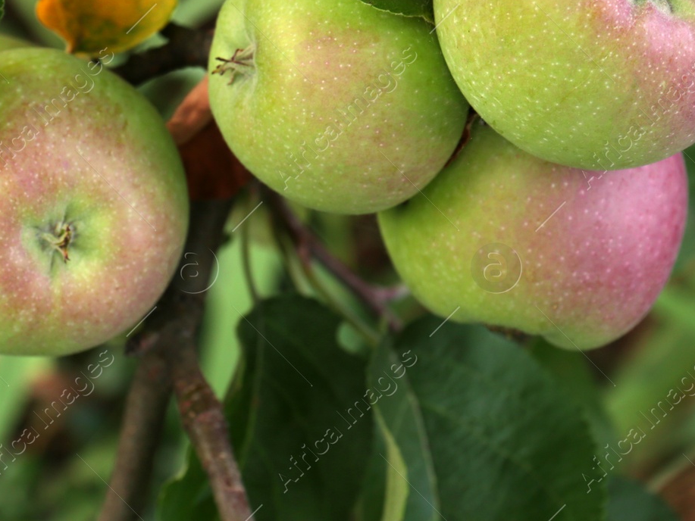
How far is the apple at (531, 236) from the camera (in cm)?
42.4
